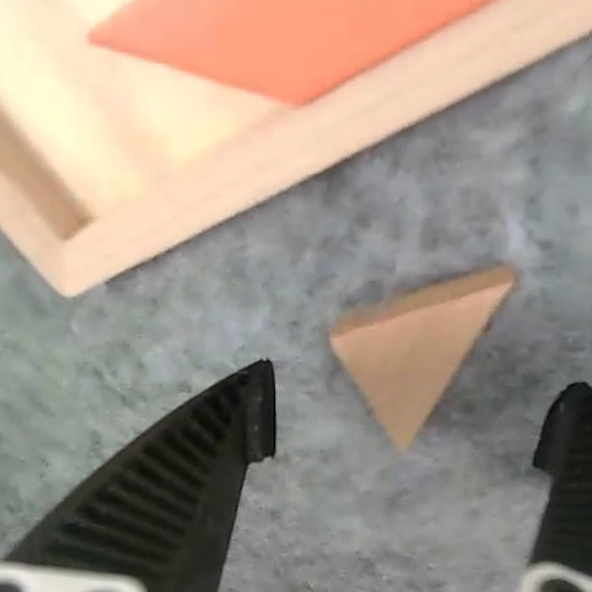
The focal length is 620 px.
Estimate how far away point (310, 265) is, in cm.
12.2
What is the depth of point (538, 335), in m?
0.122
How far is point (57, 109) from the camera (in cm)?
11.2
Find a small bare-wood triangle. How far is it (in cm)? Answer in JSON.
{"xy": [420, 350], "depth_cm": 12.0}
